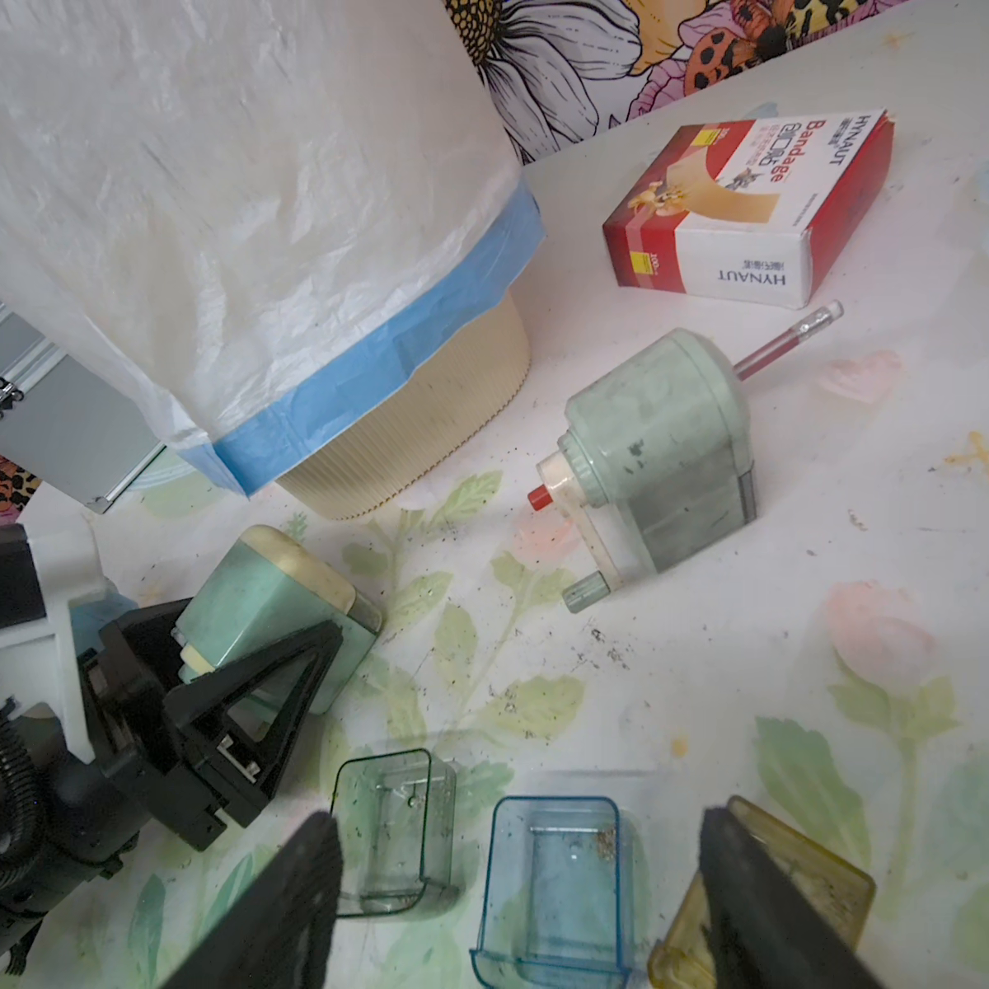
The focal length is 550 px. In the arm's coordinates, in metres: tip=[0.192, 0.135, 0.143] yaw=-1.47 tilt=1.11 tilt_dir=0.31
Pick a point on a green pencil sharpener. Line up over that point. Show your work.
Green pencil sharpener: pixel (270, 588)
Where the gripper would land: (672, 886)
Gap right in the image: about -0.152 m
Gap up in the image: about 0.107 m
Image right, in the arm's axes = (cos(yaw), sin(yaw)) = (cos(-1.47), sin(-1.47)) = (0.101, -0.995)
Image up, in the arm's axes = (-sin(yaw), cos(yaw)) = (0.995, 0.101)
Move = gap right * image right + gap up * image up = -0.152 * (0.101, -0.995) + 0.107 * (0.995, 0.101) = (0.091, 0.162) m
Goal = tip + move = (0.192, 0.135) + (0.091, 0.162) = (0.283, 0.297) m
Length of the move = sqrt(0.091^2 + 0.162^2) = 0.186 m
Lined up already (within 0.02 m)? 0.186 >= 0.02, so no
